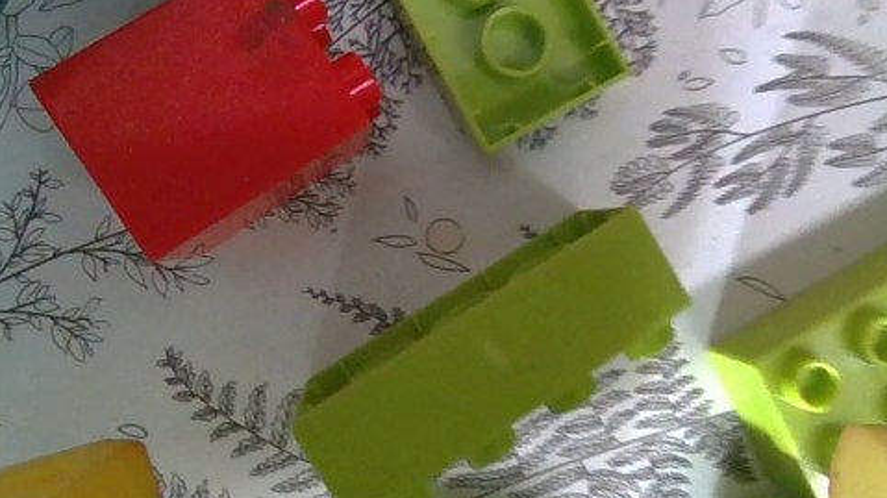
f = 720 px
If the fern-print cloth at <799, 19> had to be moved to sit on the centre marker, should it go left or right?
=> left
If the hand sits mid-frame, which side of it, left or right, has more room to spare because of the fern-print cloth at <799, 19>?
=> left
